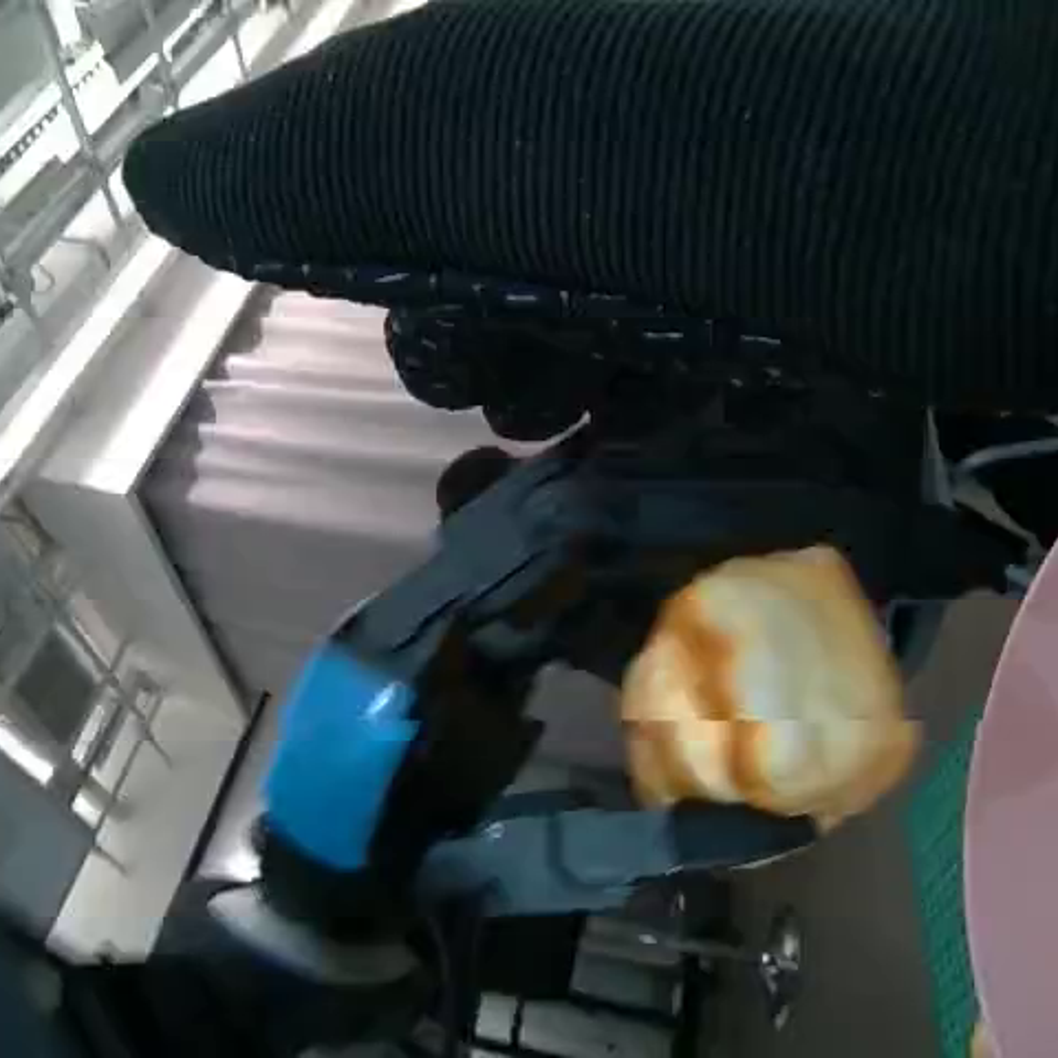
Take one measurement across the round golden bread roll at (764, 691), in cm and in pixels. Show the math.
Real span ~ 4.6 cm
Edge pixels: (744, 558), (783, 815)
Span in the image = sqrt((783 - 744)**2 + (815 - 558)**2) = 260 px
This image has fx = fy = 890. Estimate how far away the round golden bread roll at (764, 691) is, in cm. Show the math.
Depth = focal length * real span / span in the image = 890 * 4.6 / 260 = 15.7 cm
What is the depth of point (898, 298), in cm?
6.9
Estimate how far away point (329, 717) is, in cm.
17.2
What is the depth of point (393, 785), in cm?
17.6
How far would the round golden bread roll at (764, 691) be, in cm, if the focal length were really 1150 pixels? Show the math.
Depth = focal length * real span / span in the image = 1150 * 4.6 / 260 = 20.3 cm
